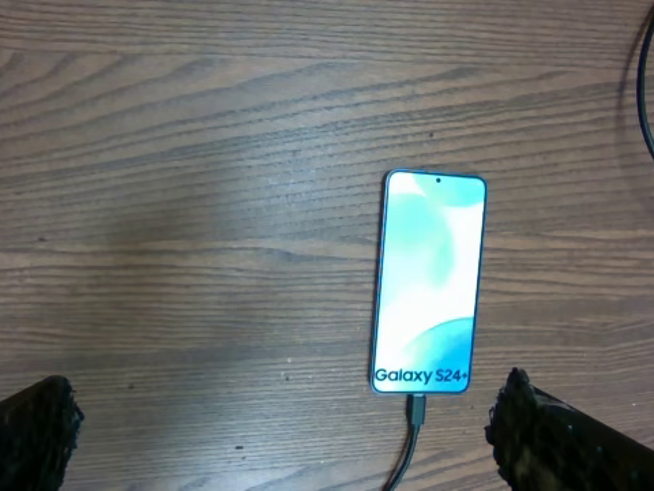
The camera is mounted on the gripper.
gripper tip distance to the phone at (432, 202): 9.6 in.
